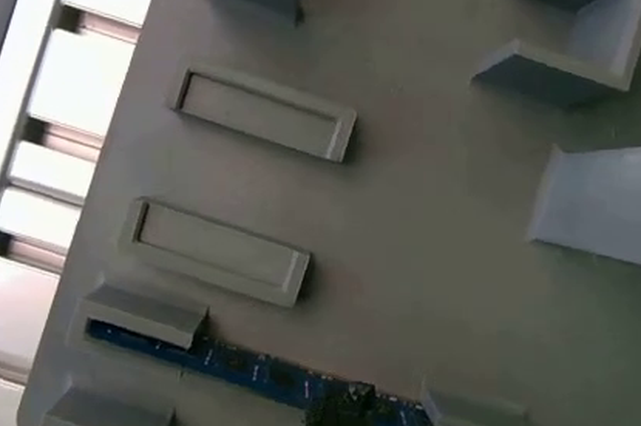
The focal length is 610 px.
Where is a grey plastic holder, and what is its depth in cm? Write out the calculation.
Pixel: (173, 240)
Opposite edges: (127, 223), (302, 281)
Size in pixels = √((302 − 127)² + (281 − 223)²) = 184 px
Real size ≈ 5.6 cm
Depth = focal length × real size / size in pixels = 610 × 5.6 / 184 = 18.6 cm
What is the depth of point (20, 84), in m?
0.205
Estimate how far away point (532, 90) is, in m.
0.192
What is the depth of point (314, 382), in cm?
19.1
